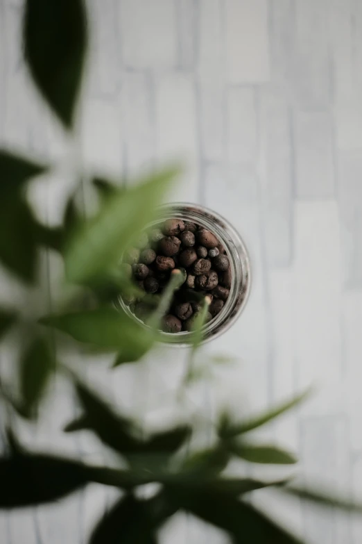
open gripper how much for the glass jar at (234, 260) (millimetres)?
Maybe 71 millimetres.
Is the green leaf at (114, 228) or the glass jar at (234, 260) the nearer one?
It looks like the green leaf is nearer.
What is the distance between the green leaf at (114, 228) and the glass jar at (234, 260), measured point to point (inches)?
Roughly 3.9 inches.
